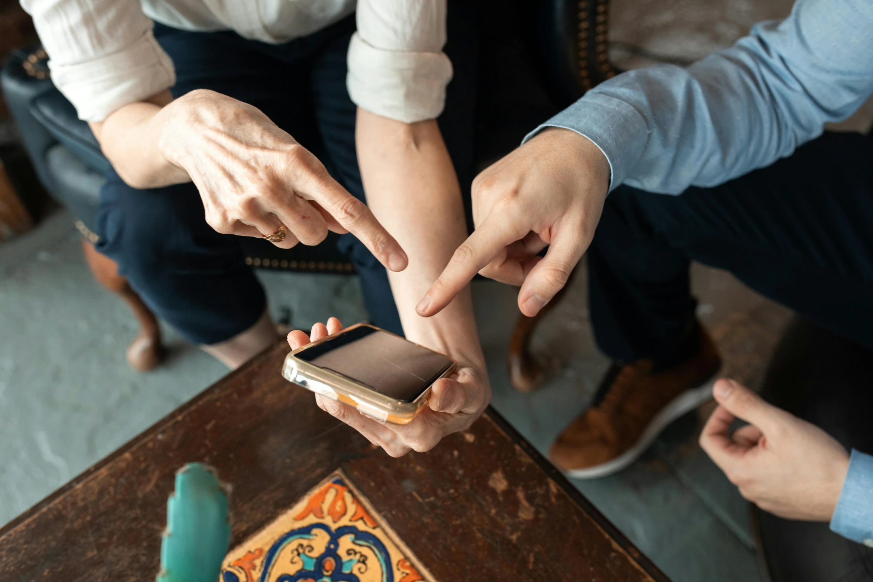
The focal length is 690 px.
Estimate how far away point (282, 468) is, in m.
0.71
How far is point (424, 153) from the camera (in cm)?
79.1
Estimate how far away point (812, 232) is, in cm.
81.1
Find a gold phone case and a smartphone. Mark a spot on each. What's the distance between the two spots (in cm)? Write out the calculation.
Gold phone case: pixel (352, 386), depth ~ 54.4 cm
Smartphone: pixel (369, 371), depth ~ 56.8 cm
Difference in the image plane ~ 1.5 cm
Depth difference = 56.8 - 54.4 = 2.4 cm
Straight-line distance = sqrt(difference in the image plane**2 + depth difference**2) = sqrt(1.5**2 + 2.4**2) = 2.8 cm
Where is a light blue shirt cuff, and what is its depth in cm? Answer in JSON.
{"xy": [605, 130], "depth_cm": 64.9}
